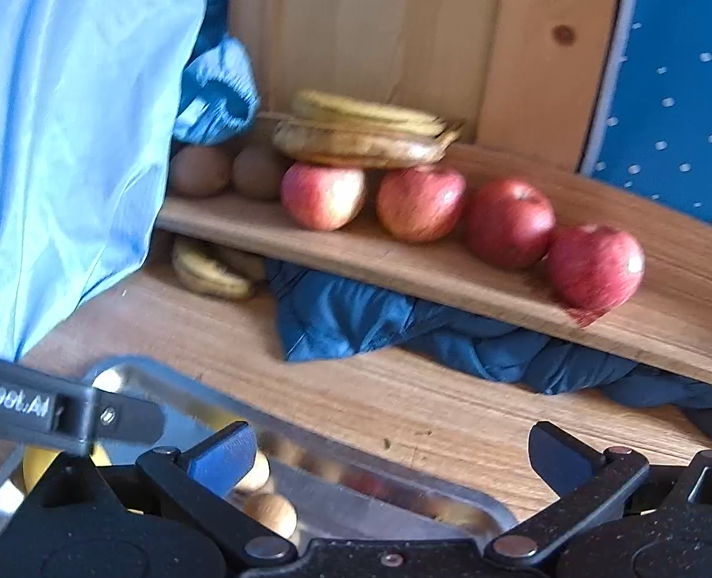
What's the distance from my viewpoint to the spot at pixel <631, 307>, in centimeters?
Close to 27.4 cm.
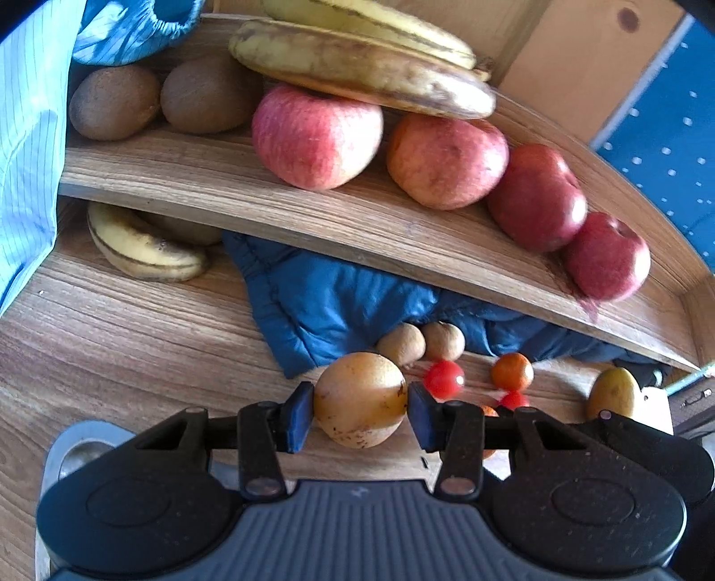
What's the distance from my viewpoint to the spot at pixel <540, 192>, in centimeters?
Close to 16.7 cm.
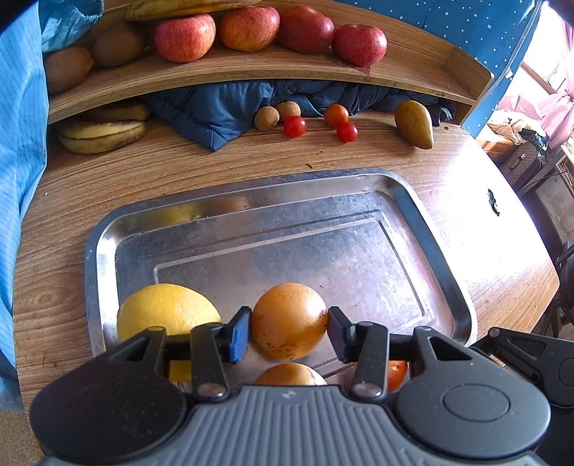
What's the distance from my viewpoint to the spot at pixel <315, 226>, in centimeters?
Close to 22.5 cm.
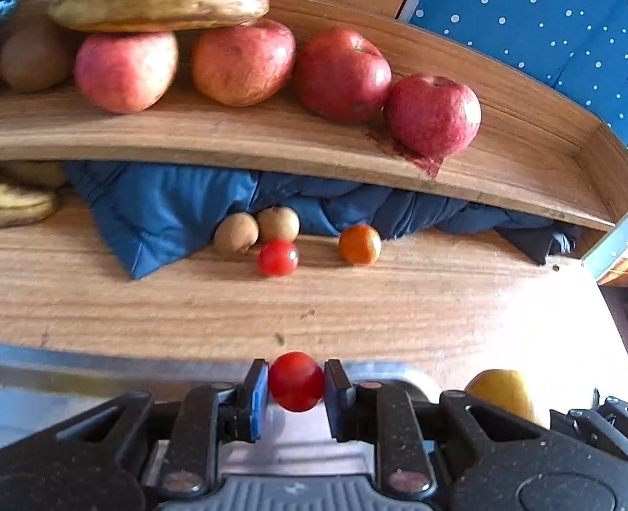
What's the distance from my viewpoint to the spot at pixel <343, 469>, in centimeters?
Close to 18.8 cm.
